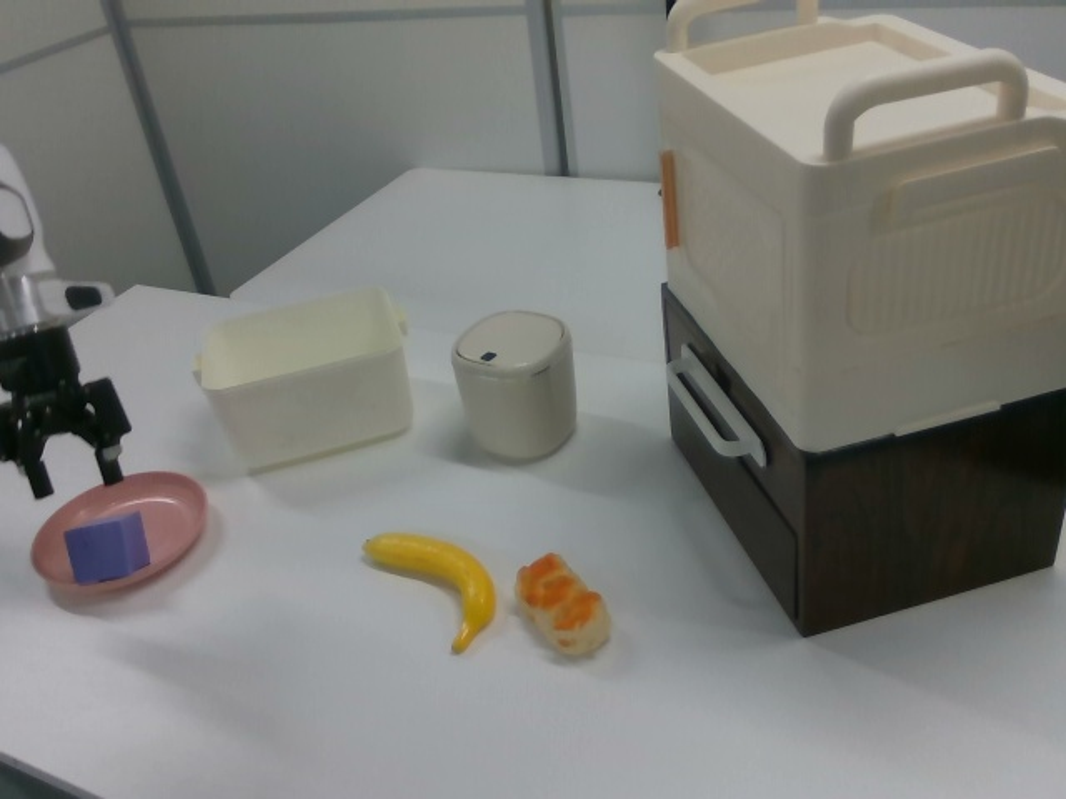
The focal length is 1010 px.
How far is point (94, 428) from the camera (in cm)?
101.7
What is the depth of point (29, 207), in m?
0.98
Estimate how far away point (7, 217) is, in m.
0.91
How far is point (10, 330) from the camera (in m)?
0.98
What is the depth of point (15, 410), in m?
1.02
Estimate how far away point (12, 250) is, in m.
0.92
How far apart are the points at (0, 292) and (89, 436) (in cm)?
15.9
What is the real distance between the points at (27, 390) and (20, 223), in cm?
17.6
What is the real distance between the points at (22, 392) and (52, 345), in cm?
6.4
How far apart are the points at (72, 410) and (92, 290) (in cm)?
12.0
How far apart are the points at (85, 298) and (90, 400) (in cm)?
10.2
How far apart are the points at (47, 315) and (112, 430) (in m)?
0.13
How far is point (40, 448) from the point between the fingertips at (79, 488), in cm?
6.2
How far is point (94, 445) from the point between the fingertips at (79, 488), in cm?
6.5
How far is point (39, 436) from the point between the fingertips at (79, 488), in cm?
6.7
